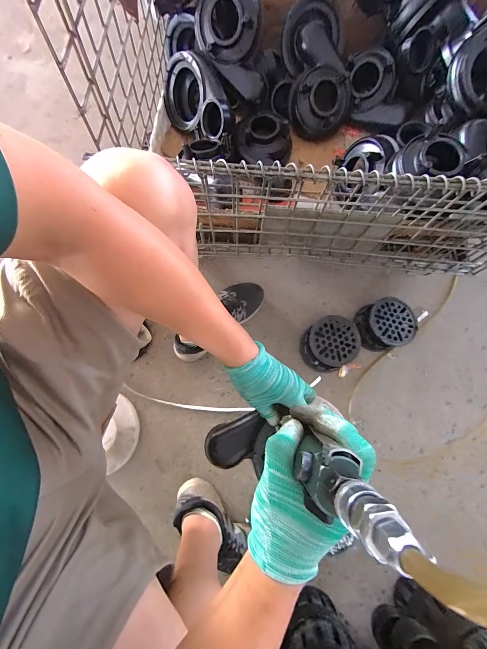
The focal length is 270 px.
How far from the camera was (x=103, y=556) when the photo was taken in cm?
33.4

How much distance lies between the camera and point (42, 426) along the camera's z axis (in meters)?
0.31

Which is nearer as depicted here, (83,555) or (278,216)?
(83,555)

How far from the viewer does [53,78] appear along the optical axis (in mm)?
918

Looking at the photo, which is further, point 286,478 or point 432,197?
point 432,197

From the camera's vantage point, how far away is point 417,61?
1.911 feet

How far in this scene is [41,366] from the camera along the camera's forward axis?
306 millimetres

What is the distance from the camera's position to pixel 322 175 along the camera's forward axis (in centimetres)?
39.7

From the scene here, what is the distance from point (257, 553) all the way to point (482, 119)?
74.3 cm

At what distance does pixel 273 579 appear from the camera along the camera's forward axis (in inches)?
8.22

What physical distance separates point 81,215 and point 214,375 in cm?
58.2

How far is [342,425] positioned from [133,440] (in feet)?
2.08

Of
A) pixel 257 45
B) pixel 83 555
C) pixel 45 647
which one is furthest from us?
pixel 257 45

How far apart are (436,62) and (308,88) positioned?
0.28 meters

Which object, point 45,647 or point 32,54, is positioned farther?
point 32,54

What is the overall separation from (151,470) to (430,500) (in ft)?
2.31

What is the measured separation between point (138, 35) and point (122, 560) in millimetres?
828

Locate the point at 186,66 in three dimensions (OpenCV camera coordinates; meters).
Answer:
(-0.124, -0.561, 0.582)

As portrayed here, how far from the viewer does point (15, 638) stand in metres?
0.26

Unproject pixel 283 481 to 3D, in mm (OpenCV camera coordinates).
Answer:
(33, 128, 218)

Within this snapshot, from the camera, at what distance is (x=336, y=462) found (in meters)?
0.17

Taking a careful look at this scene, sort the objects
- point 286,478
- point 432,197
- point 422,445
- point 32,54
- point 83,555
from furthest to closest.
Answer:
1. point 32,54
2. point 422,445
3. point 432,197
4. point 83,555
5. point 286,478

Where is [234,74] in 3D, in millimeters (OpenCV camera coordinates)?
(-19, -543, 581)
